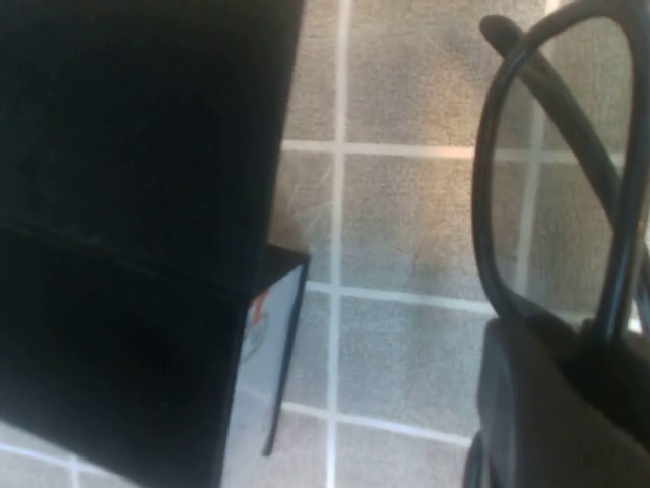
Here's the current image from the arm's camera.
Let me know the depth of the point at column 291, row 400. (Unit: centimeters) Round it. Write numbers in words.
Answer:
Eighteen centimetres.
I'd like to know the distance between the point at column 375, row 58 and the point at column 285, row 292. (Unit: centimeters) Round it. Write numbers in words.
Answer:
Six centimetres.
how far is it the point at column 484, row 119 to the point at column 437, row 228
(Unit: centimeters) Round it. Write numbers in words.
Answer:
Three centimetres.
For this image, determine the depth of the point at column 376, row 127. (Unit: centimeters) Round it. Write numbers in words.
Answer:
Sixteen centimetres.
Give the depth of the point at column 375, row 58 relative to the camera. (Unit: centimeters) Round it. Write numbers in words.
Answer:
Fifteen centimetres.
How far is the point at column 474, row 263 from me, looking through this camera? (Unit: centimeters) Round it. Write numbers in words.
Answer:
Sixteen centimetres.
